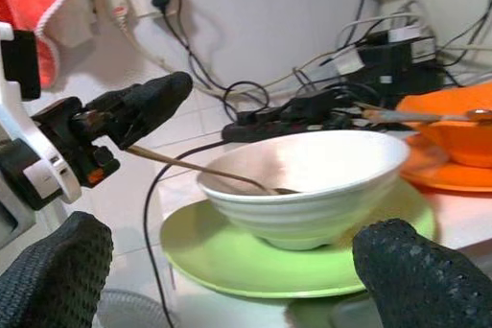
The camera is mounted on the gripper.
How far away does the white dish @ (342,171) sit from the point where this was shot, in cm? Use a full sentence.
Seen from the camera, the white dish @ (342,171) lies at a depth of 32.4 cm.
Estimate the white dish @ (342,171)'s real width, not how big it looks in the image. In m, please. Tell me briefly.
The estimated width of the white dish @ (342,171) is 0.119 m.
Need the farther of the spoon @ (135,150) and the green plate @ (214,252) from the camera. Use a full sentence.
In this photo, of the spoon @ (135,150) and the green plate @ (214,252), the more distant one is the green plate.
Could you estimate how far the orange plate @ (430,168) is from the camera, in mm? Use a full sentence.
From the viewpoint of this photo, the orange plate @ (430,168) is 379 mm away.
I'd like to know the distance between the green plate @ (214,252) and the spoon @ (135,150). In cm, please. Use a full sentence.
The actual distance between the green plate @ (214,252) and the spoon @ (135,150) is close to 11.0 cm.
